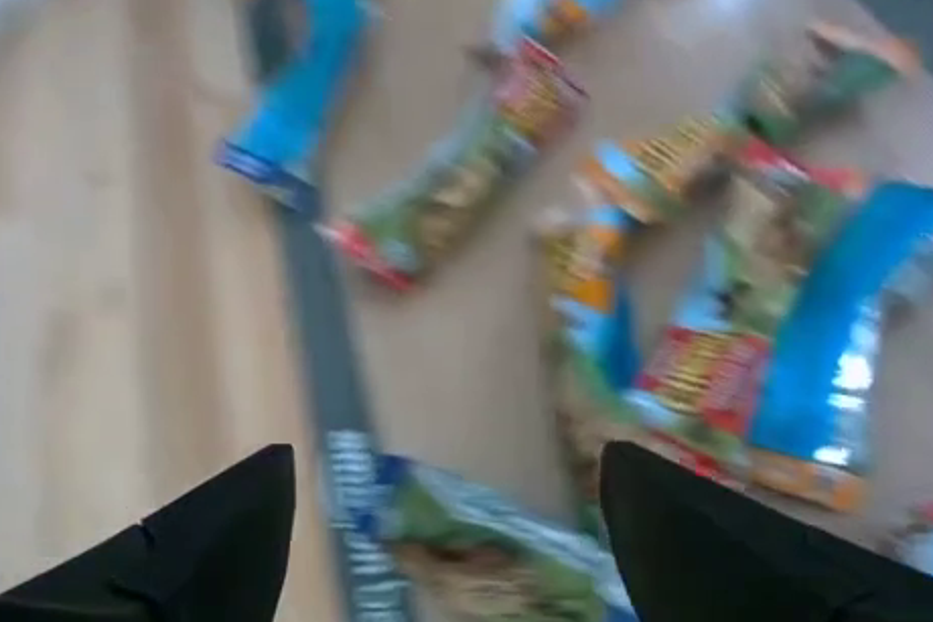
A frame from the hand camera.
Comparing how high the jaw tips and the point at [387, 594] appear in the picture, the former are higher.
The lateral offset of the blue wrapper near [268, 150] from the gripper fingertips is 6.5 centimetres left.
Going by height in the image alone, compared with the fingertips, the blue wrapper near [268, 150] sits higher.
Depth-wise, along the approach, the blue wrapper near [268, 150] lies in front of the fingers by 20.4 centimetres.
